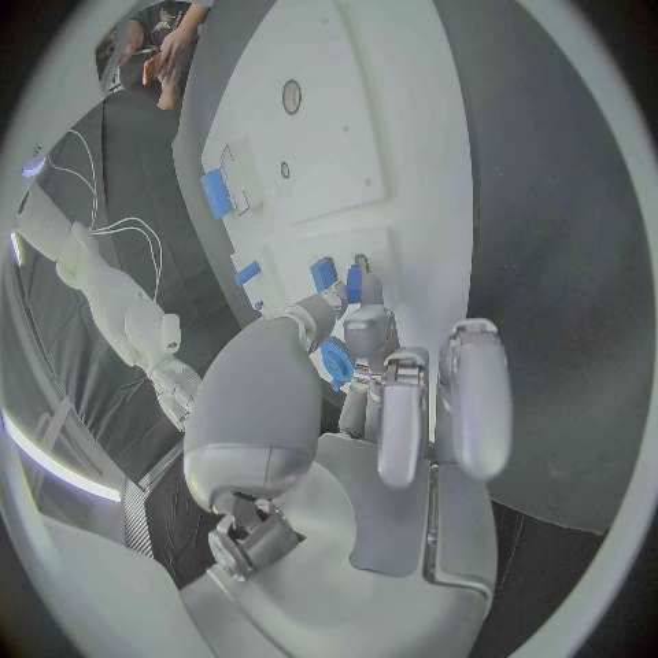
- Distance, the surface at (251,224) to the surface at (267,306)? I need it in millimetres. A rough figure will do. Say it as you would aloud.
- One hundred nineteen millimetres.
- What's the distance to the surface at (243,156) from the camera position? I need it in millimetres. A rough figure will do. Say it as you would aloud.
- One hundred fifty-one millimetres.
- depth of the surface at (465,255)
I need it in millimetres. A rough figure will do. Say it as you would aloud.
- Eighty-nine millimetres.
